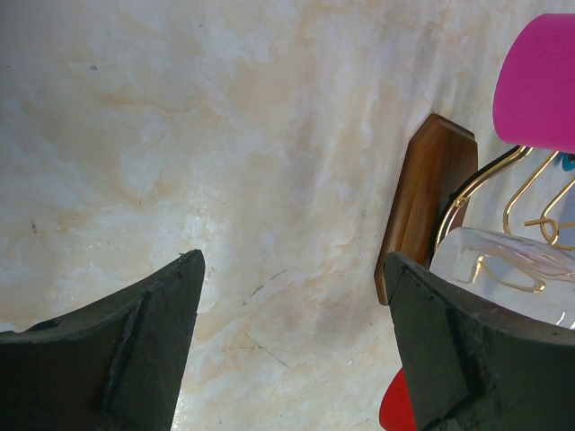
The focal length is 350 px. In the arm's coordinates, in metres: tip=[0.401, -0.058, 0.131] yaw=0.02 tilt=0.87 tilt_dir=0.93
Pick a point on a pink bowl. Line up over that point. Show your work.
Pink bowl: pixel (534, 102)
Spot straight below the gripper: (197, 214)
Gap right in the image ≈ 0.165 m
Gap up in the image ≈ 0.071 m
Image right, in the arm's axes = (cos(yaw), sin(yaw)) = (cos(0.02), sin(0.02)) = (1.000, 0.020)
Image up, in the arm's axes = (-sin(yaw), cos(yaw)) = (-0.020, 1.000)
Move = gap right × image right + gap up × image up = 0.165 × (1.000, 0.020) + 0.071 × (-0.020, 1.000) = (0.164, 0.074) m
New position = tip + move = (0.401, -0.058) + (0.164, 0.074) = (0.565, 0.016) m
Length of the move = √(0.164² + 0.074²) = 0.180 m
Lined up already (within 0.02 m)? 0.180 ≥ 0.02, so no
